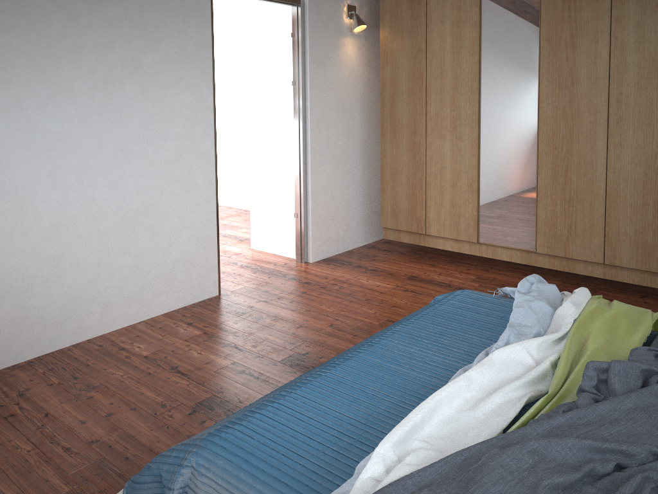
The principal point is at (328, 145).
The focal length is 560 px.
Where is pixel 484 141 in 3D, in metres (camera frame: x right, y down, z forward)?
(1.14, -0.02, 4.13)

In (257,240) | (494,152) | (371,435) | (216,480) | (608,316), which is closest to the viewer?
(216,480)

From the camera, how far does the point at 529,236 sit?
13.0 ft

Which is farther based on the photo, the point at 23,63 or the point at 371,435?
the point at 23,63

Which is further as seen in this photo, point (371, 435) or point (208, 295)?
point (208, 295)

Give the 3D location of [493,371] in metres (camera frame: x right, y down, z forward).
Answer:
(0.57, 0.79, 1.95)

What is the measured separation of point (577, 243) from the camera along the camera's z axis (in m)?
3.74

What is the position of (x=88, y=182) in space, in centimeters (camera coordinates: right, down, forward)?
(-131, 21, 306)

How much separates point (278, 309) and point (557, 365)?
1869 millimetres

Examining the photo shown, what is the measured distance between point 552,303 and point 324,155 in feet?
7.69

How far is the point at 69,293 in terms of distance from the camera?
3010 mm

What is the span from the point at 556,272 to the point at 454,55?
1.79m

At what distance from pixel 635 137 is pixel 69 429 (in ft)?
11.1

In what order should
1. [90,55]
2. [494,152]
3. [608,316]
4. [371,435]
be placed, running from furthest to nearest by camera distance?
[494,152]
[90,55]
[608,316]
[371,435]

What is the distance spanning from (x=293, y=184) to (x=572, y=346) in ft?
9.20

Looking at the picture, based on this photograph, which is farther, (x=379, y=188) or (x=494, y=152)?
(x=379, y=188)

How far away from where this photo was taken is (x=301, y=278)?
4114 millimetres

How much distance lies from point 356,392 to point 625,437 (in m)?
0.83

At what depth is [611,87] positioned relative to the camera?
3540 mm

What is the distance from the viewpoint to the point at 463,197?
4252 mm

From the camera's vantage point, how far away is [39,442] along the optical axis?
2.16 metres

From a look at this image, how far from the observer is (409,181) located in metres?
4.55

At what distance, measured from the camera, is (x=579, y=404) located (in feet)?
5.15
